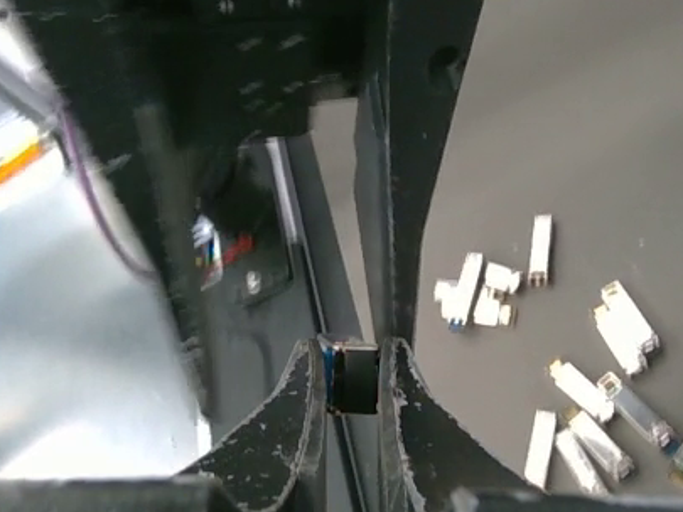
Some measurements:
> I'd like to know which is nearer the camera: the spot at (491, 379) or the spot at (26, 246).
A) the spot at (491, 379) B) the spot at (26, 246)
A) the spot at (491, 379)
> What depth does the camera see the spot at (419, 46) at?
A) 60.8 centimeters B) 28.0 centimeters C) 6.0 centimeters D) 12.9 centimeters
D) 12.9 centimeters
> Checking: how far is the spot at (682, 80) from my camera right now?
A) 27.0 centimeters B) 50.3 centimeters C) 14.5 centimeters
B) 50.3 centimeters
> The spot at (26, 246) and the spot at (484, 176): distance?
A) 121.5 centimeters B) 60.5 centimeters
B) 60.5 centimeters
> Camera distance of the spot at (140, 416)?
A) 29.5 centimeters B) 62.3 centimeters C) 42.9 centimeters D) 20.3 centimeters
B) 62.3 centimeters
